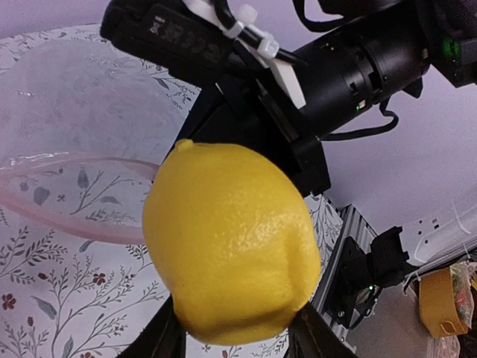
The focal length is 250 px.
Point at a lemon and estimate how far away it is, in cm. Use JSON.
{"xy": [231, 246], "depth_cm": 6.7}
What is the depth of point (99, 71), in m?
0.378
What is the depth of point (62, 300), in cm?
19.1
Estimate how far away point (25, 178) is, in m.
0.228
